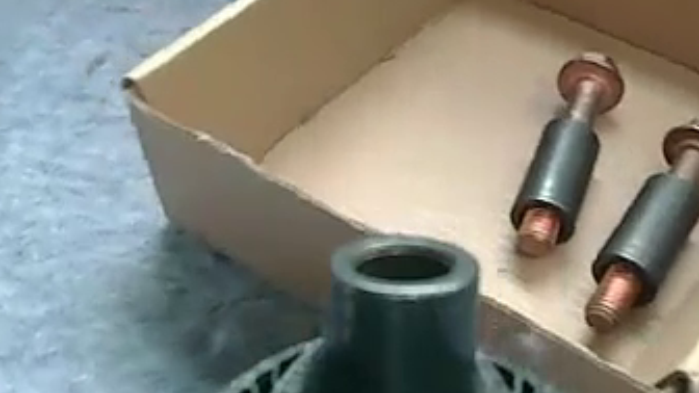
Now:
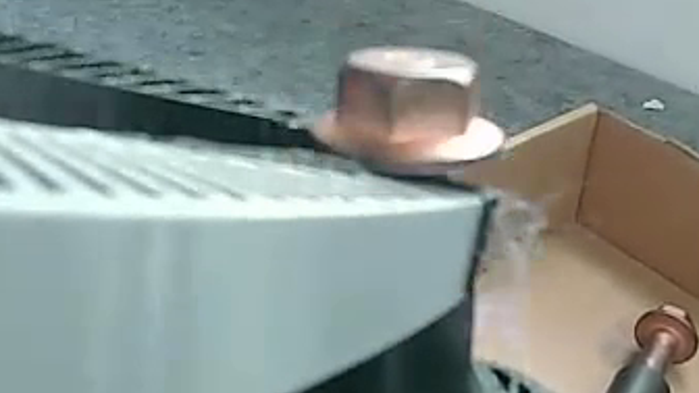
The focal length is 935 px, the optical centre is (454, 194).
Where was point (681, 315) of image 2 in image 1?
[602, 59]
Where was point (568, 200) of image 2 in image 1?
out of view
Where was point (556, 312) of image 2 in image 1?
[473, 85]
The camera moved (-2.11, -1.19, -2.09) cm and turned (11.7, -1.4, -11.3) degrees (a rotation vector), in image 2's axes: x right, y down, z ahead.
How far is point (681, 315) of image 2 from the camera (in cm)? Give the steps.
Same point in image 1: (602, 59)
Lens distortion: small
With the camera's turn undone = (602, 59) rotated by (-11.7, 1.4, 11.3) degrees = (629, 283)
Disparity in x = 629 - 681 = -52 px
Pixels from centre = 629 - 454 = 175 px
Depth = (focal length * move right - pixels from centre * move ahead) / disparity = (935 * (-2.11) - 175 * (-2.09)) / (-52) = (-1972.85 - (-365.75)) / (-52) = -1607.1 / (-52) = 30.9 cm
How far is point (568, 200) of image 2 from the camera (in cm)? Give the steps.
Same point in image 1: out of view, so can't triangulate
Depth by eye ≈ 36.1 cm
